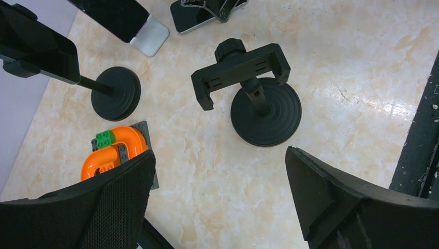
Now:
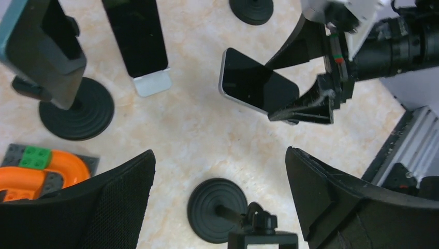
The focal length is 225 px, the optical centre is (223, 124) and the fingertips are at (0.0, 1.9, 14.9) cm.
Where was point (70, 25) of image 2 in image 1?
[18, 11]
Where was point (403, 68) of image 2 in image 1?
out of view
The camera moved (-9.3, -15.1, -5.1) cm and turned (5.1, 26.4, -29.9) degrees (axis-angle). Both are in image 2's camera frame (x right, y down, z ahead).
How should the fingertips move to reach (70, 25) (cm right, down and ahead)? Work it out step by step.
Match in image 1: (18, 11)
Lens distortion: small
Without the rotation = (18, 11) rotated by (-5.1, -26.4, 29.9) degrees = (-105, -207)
Disparity in y = -207 − 25 = -232 px
Pixels from centre = -207 − 124 = -331 px
Depth = (focal length × move down − pixels from centre × move ahead) / disparity = (225 × (-15.1) − (-331) × (-5.1)) / (-232) = (-3397.5 − 1688.1) / (-232) = -5085.6 / (-232) = 21.9 cm
Right of the camera ≈ -15.1 cm
Down from the camera ≈ -9.8 cm
Offset = (right, down, depth) − fingertips = (-15.1, -9.8, 21.9) − (0.0, 1.9, 14.9) = (-15.1, -11.7, 7.0) cm
Between the fingers? no
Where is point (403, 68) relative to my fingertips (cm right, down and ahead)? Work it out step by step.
Match in image 1: out of view, so can't triangulate
Depth ≈ 21.3 cm
Right of the camera ≈ 17.3 cm
Down from the camera ≈ -5.4 cm
Offset = (right, down, depth) − fingertips = (17.3, -5.4, 21.3) − (0.0, 1.9, 14.9) = (17.3, -7.3, 6.4) cm
Between the fingers? no
